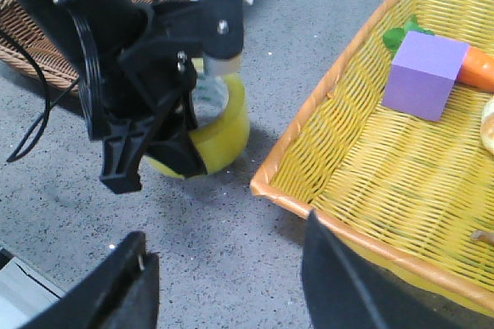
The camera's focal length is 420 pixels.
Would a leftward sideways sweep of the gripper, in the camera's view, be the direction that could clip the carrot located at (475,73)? no
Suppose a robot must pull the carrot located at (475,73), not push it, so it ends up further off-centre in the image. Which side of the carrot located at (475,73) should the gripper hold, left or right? right
